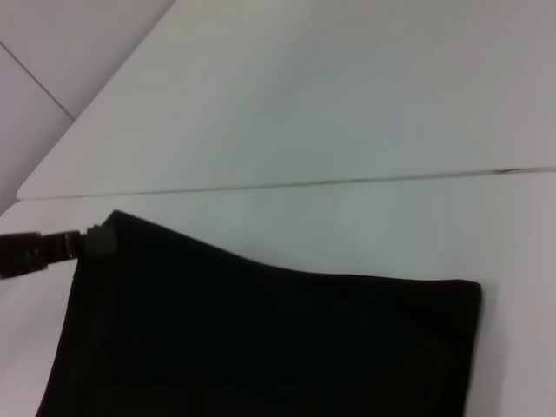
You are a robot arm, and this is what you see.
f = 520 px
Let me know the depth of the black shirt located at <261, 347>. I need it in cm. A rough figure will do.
35 cm
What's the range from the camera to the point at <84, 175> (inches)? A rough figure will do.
28 in
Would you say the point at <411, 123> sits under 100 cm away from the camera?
yes
